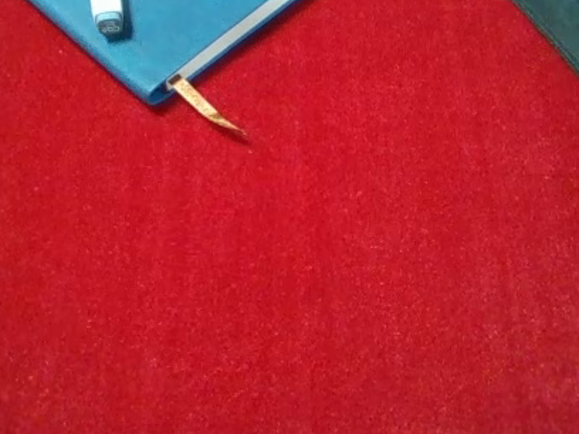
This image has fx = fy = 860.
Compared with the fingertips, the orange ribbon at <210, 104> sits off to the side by 27 mm to the left.
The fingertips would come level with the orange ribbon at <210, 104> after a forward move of 282 mm.
